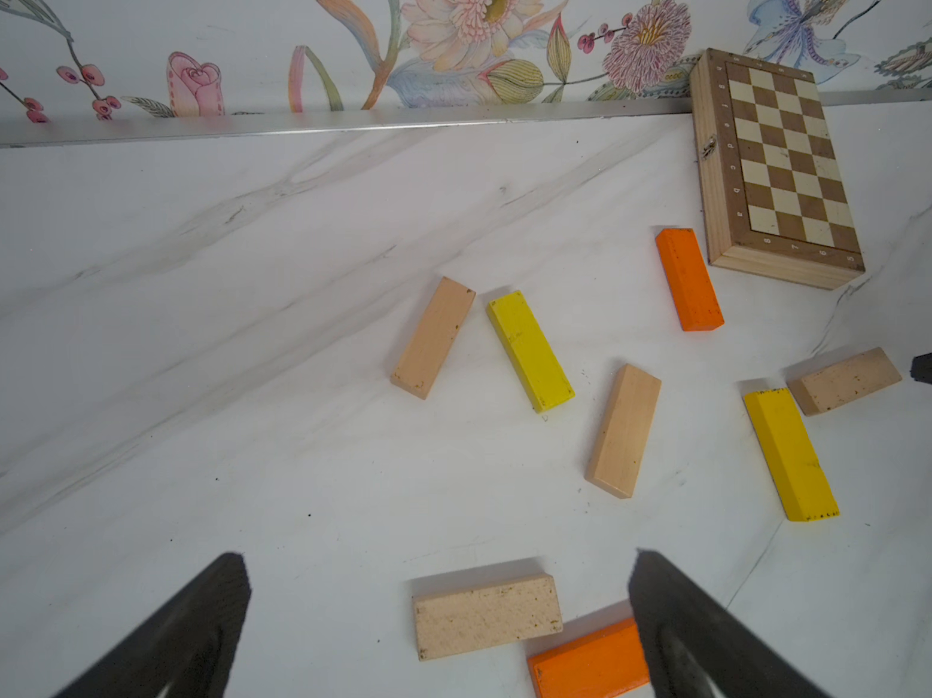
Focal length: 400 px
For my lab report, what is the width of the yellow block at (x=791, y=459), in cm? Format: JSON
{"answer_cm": 3.6}
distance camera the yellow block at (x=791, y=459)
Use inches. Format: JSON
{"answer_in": 11.5}
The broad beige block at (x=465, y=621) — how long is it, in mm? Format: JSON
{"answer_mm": 87}
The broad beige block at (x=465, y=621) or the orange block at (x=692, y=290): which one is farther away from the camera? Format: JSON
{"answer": "orange block"}
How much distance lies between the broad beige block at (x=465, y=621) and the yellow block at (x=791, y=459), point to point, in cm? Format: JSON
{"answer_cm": 25.9}
